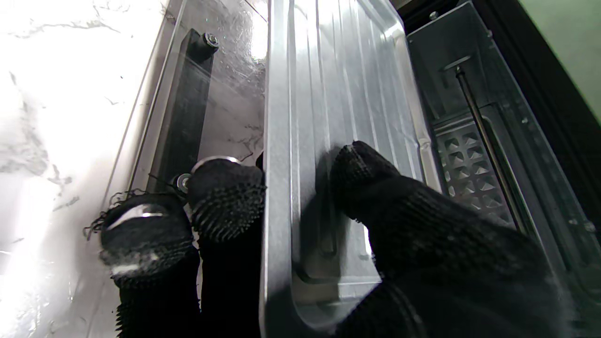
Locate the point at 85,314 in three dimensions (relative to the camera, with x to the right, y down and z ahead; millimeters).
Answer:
(-86, 58, 103)

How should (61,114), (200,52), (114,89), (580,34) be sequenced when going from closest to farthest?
(61,114), (114,89), (200,52), (580,34)

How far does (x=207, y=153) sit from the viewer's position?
175 mm

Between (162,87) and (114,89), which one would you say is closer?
(114,89)

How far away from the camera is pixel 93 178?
0.120 m

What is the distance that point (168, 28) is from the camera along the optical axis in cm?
18.0

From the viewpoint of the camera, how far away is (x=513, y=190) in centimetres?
26.5

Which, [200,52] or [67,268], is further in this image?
[200,52]

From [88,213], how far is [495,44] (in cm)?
26.9

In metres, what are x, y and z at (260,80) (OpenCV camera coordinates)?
(-0.033, -0.089, 0.249)

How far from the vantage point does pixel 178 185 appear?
0.119 meters

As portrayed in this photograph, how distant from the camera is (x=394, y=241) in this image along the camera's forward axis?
0.067 m

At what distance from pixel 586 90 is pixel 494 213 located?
1.384ft

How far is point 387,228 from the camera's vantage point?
70mm

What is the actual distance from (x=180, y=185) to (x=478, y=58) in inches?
11.68

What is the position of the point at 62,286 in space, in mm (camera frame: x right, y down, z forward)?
(-93, 46, 101)

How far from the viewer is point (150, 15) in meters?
0.171

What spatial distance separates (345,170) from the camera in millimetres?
101

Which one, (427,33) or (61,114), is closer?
(61,114)

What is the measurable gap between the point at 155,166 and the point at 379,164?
106 mm

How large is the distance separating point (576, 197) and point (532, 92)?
6.7 centimetres

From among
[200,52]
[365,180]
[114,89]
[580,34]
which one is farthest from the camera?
[580,34]
